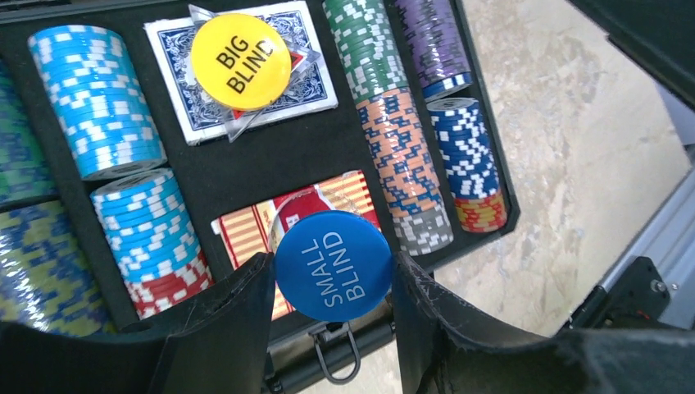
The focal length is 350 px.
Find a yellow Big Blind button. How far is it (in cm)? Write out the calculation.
Location: (239, 53)
Endpoints: (204, 24), (277, 97)
Apparent span = √((277 − 204)² + (97 − 24)²) = 103 px
Actual span ≈ 5.0 cm
Depth = focal length × actual span / apparent span = 350 × 5.0 / 103 = 17.0 cm
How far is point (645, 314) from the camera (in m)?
0.38
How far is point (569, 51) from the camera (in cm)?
36.7
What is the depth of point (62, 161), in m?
0.17
